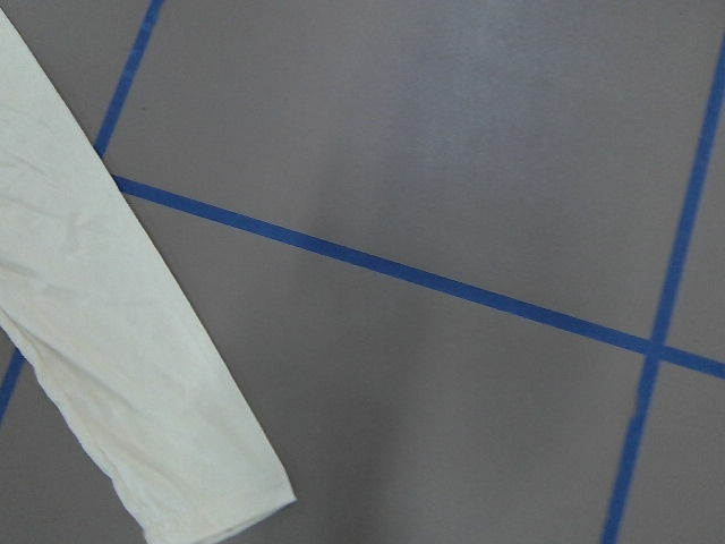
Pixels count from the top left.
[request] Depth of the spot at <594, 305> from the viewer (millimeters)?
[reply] 345 mm.
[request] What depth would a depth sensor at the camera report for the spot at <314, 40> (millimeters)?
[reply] 377 mm.
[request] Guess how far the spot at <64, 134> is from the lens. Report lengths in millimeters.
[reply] 375 mm.
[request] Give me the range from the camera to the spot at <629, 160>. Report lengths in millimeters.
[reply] 357 mm.
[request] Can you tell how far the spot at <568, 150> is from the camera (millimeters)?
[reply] 359 mm.
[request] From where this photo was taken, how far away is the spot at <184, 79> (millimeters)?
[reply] 378 mm.
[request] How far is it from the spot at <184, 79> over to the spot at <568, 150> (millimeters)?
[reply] 276 mm.
